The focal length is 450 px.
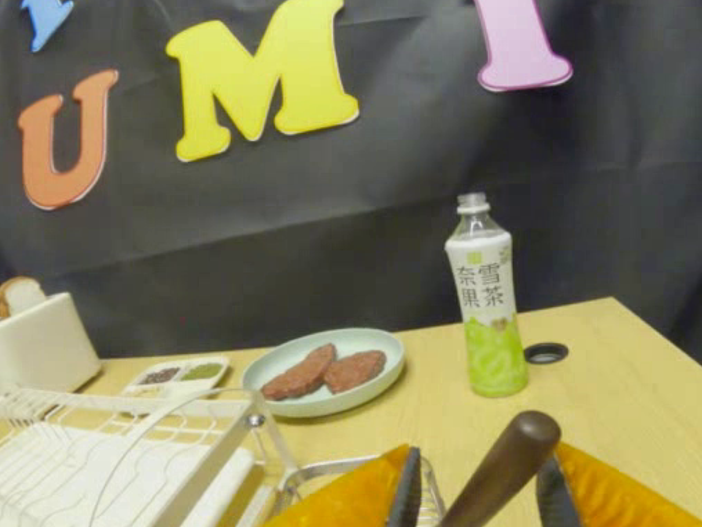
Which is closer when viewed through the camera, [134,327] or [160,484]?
[160,484]

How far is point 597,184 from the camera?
2.146 feet

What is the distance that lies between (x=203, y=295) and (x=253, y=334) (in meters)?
0.12

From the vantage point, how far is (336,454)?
1.204 ft

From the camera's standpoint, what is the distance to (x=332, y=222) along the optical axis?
2.392 feet

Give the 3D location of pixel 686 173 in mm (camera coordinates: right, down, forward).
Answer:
(578, -194, 610)

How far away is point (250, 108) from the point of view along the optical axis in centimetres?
72.2

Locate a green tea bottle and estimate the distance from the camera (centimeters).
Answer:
(485, 303), 38.4 centimeters

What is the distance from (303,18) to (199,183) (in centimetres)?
37.6

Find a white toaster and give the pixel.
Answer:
[32,338]

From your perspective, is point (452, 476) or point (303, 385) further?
point (303, 385)

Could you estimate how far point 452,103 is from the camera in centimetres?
66.9

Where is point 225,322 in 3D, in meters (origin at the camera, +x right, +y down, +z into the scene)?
(-0.233, 0.119, 0.786)

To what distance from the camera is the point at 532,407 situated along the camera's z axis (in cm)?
36.4

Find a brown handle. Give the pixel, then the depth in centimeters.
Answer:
(495, 480), 9.7 centimeters

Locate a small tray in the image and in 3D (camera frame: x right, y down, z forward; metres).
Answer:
(183,372), at (-0.260, 0.178, 0.613)

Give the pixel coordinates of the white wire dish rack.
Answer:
(91, 468)

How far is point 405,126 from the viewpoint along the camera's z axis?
0.69 metres

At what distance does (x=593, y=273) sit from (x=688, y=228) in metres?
0.21

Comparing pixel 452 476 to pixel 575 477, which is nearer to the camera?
pixel 575 477

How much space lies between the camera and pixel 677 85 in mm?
579

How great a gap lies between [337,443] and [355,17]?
73.5cm
